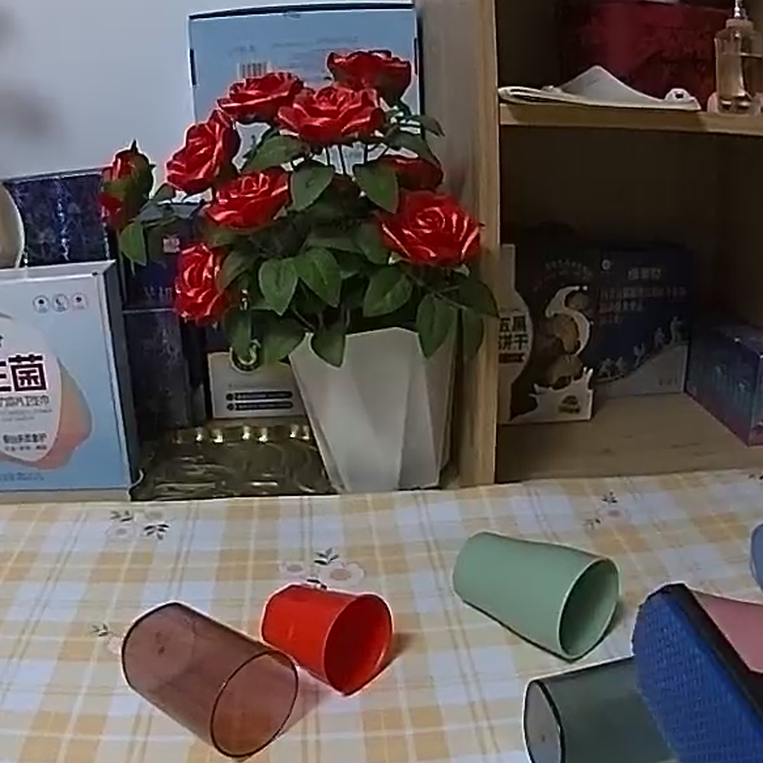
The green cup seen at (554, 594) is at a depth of 485 mm.
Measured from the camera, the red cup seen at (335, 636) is 495 mm away.
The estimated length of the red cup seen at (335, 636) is 85 mm.
